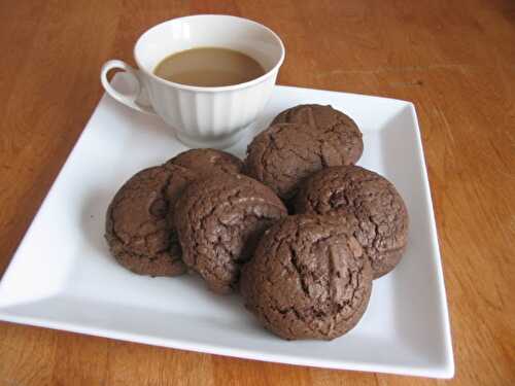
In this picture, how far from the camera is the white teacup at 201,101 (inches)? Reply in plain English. From the viewpoint of this photo, the white teacup at 201,101 is 17 inches away.
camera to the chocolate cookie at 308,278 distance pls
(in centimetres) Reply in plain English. In camera coordinates, the chocolate cookie at 308,278 has a depth of 35 centimetres.
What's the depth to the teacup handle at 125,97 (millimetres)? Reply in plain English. Along the camera's viewing axis, the teacup handle at 125,97 is 468 millimetres out.
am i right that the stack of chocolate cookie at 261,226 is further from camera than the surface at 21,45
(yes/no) No.
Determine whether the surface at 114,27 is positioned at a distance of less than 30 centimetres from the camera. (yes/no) No.
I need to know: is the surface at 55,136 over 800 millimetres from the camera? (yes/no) No.
